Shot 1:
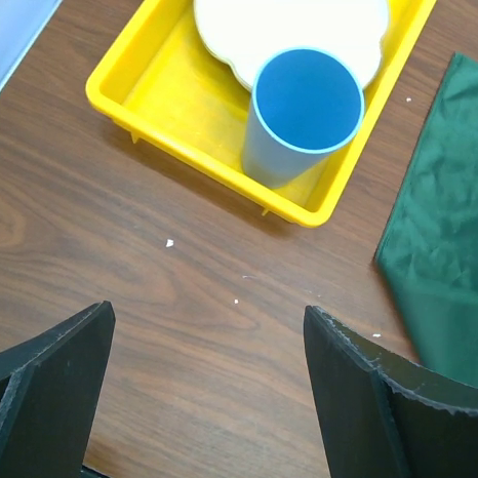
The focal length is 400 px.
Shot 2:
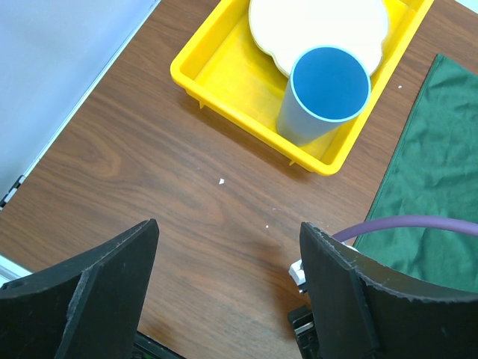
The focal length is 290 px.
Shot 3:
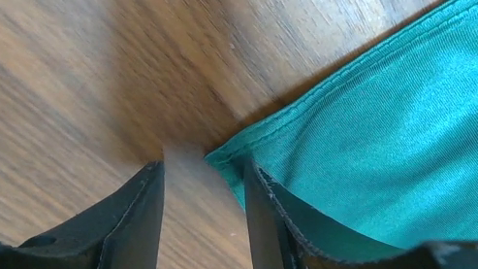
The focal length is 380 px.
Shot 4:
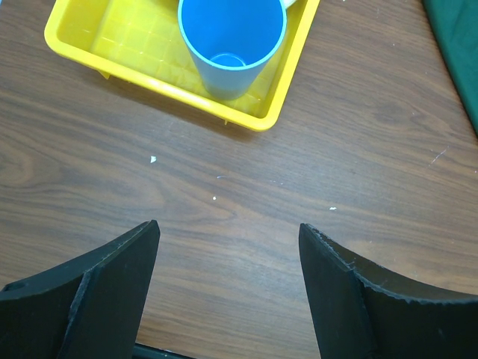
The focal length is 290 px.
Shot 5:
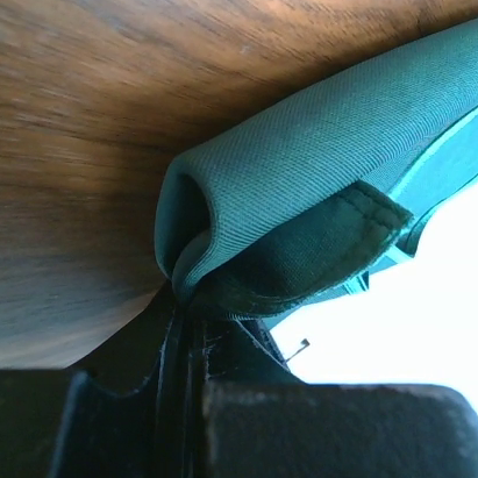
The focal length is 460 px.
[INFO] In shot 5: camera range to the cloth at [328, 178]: 8.8 centimeters
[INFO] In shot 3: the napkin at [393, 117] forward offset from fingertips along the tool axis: 1.1 centimeters
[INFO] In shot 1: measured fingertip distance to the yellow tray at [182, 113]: 32.4 centimeters
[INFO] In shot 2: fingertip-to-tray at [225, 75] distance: 33.8 centimeters
